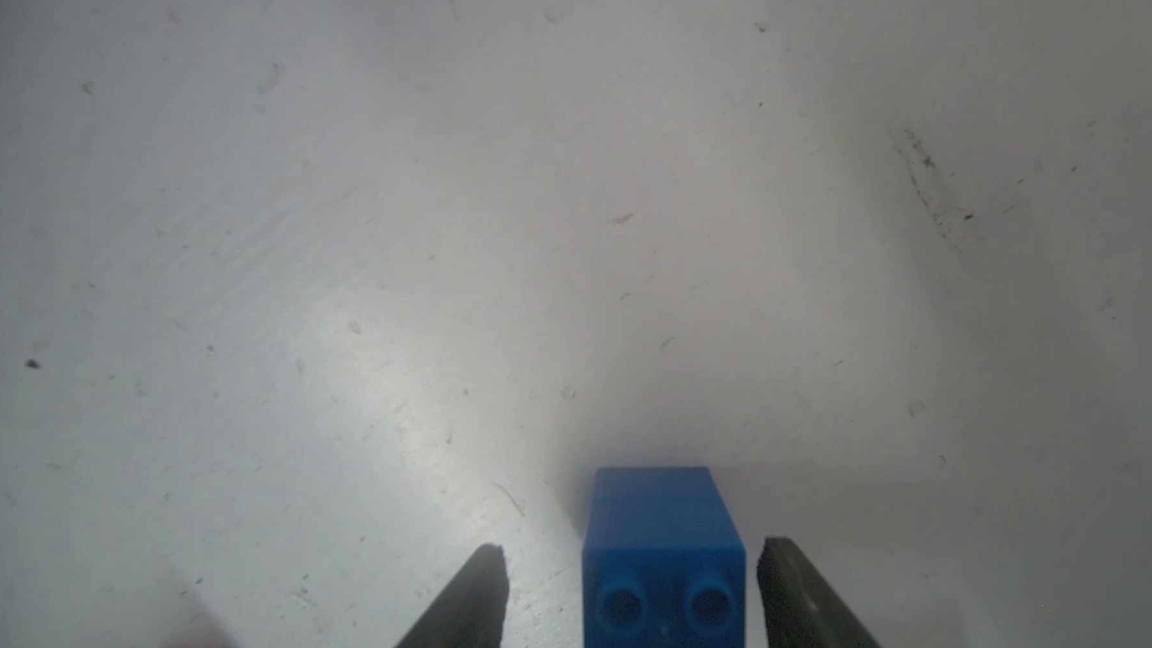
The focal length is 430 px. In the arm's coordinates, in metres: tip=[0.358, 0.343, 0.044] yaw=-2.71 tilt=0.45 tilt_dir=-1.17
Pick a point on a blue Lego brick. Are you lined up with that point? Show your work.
Blue Lego brick: pixel (663, 578)
Going straight down, the gripper lands at: (609, 554)
Gap right in the image ≈ 0.009 m
Gap up in the image ≈ 0.001 m
Image right, in the arm's axes = (cos(yaw), sin(yaw)) = (cos(-2.71), sin(-2.71)) = (-0.908, -0.418)
Image up, in the arm's axes = (-sin(yaw), cos(yaw)) = (0.418, -0.908)
Move = gap right · image right + gap up · image up = 0.009 · (-0.908, -0.418) + 0.001 · (0.418, -0.908) = (-0.008, -0.005) m
New position = tip + move = (0.358, 0.343) + (-0.008, -0.005) = (0.350, 0.338) m
Distance to move = √((-0.008)² + (-0.005)²) = 0.009 m
Lined up (within 0.02 m)? 0.009 < 0.02, so yes
